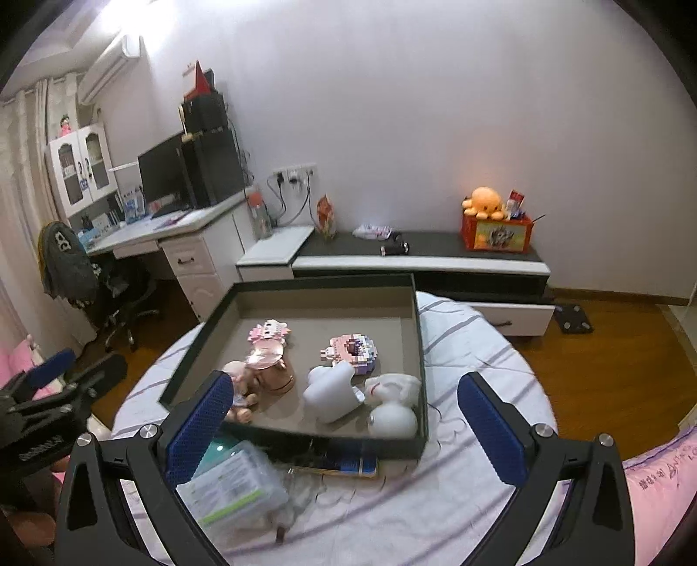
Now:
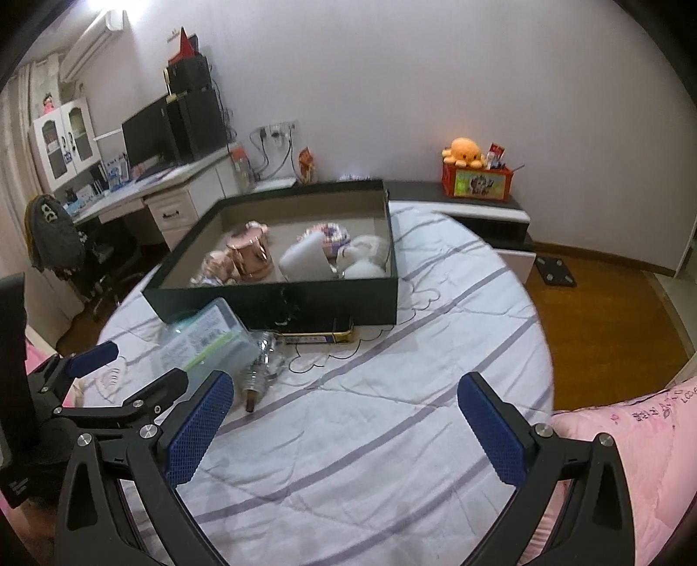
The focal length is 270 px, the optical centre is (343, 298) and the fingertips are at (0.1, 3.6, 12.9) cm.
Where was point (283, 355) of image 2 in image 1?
[310, 487]
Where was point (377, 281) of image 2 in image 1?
[407, 441]
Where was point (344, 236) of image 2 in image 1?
[371, 353]
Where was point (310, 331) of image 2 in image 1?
[336, 469]
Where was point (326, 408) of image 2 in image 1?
[351, 542]
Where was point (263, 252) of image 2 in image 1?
[283, 362]
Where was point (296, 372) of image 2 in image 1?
[323, 505]
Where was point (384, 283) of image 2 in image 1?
[414, 441]
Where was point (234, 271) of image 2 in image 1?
[253, 382]
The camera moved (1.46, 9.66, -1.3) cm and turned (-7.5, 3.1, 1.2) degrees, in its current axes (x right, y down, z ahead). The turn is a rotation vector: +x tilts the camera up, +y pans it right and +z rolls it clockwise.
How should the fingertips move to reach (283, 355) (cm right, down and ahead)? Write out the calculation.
Match in image 1: (310, 487)
Lens distortion: too large to triangulate
Depth by eye ≈ 23.4 cm
Right of the camera ≈ -5.4 cm
Down from the camera ≈ 5.2 cm
From the fingertips = (right, down, depth) − fingertips = (-5.4, 5.2, 23.4) − (0.1, 3.6, 12.9) = (-5.5, 1.6, 10.5) cm
If I closed now, would that point be between the fingertips? no
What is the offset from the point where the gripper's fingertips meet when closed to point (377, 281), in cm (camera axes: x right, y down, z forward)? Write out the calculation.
Match in image 1: (407, 441)
Lens distortion: too large to triangulate
Depth by eye ≈ 21.0 cm
Right of the camera = (x − centre x) × depth / focal length = (377 − 343) × 21.0 / 270 = 2.6 cm
Down from the camera = (y − centre y) × depth / focal length = (281 − 298) × 21.0 / 270 = -1.3 cm
From the fingertips = (right, down, depth) − fingertips = (2.6, -1.3, 21.0) − (0.1, 3.6, 12.9) = (2.5, -4.9, 8.1) cm
If I closed now, would that point be between the fingertips? no
